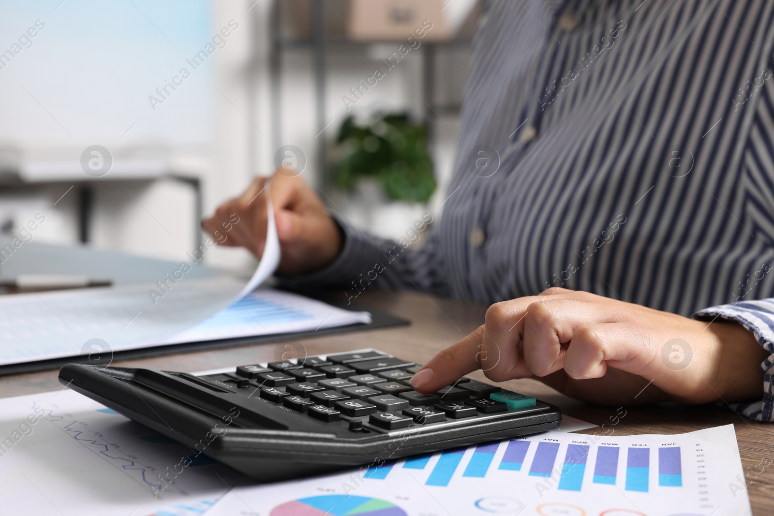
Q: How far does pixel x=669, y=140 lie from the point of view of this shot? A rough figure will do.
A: about 68 centimeters
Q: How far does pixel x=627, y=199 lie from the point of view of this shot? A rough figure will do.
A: about 69 centimeters
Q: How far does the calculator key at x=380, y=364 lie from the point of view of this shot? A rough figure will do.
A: about 50 centimeters
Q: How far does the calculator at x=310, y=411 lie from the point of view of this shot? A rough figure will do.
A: about 42 centimeters
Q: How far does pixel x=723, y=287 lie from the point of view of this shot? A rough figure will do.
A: about 64 centimeters
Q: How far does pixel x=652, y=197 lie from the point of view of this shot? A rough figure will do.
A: about 69 centimeters
